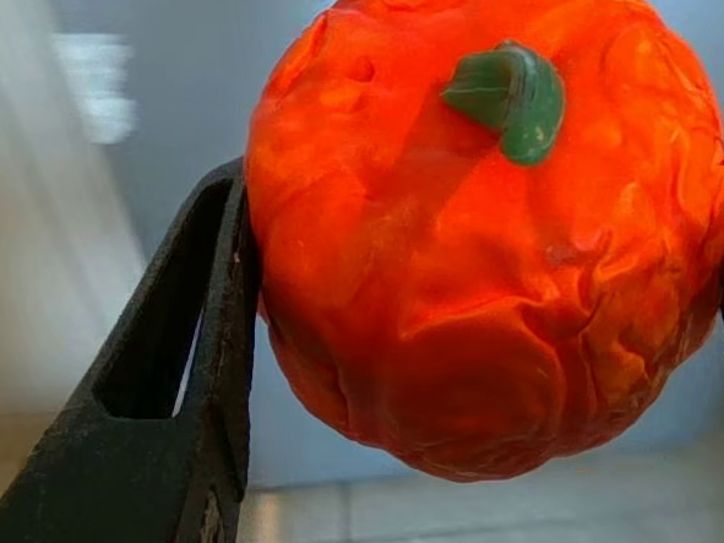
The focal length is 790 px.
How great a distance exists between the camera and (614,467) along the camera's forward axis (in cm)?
105.1

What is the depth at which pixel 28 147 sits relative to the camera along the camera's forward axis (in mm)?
718

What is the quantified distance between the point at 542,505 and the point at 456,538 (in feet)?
0.39

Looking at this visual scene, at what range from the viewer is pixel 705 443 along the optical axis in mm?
1070

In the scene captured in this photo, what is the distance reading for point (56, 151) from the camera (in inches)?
28.56

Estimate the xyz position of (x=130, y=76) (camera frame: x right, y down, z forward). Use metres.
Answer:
(-0.167, -0.142, 0.577)

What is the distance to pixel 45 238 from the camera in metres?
0.80

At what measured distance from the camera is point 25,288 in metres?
0.85

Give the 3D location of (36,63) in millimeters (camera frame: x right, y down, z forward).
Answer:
(-267, -173, 658)

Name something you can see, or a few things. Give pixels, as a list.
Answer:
- red fruit [486,217]

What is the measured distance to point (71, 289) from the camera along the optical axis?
85.7 cm

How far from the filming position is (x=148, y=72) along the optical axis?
1.886 feet
